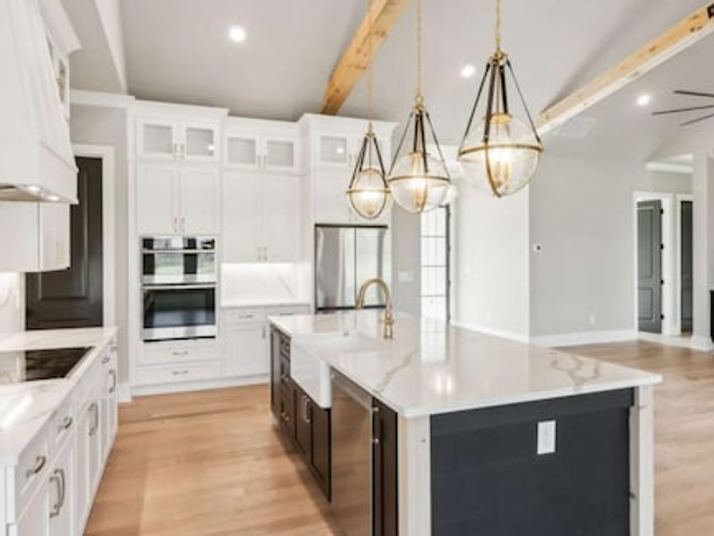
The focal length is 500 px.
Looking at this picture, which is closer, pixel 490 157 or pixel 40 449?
pixel 40 449

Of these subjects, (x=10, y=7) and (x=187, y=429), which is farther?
(x=187, y=429)

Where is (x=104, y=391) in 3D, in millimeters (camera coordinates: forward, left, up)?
(3470, 1656, -819)

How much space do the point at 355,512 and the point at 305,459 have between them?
3.26 feet

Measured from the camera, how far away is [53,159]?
103 inches

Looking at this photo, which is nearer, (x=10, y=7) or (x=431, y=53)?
(x=10, y=7)

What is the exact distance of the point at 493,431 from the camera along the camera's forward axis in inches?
74.6

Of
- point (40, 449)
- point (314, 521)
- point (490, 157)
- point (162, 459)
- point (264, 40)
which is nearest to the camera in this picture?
point (40, 449)

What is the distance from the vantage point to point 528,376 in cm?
211

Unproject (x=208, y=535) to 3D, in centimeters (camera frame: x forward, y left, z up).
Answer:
(274, 78, -142)

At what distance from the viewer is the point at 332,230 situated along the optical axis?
5.82m

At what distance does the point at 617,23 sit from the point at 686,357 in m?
4.52

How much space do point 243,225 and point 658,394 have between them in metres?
4.86

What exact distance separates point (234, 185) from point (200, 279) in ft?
3.77

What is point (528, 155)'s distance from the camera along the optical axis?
228 centimetres

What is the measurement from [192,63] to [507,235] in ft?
17.4

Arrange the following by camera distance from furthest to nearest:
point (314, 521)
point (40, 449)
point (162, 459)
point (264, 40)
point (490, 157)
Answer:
point (264, 40), point (162, 459), point (314, 521), point (490, 157), point (40, 449)

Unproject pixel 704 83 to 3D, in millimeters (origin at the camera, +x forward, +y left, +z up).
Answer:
(6463, -4821, 2557)

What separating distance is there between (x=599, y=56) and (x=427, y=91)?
2.28m

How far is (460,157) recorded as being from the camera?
2.42 m

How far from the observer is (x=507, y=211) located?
26.7ft

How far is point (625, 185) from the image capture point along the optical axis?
809 centimetres

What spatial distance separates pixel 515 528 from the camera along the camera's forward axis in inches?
76.4
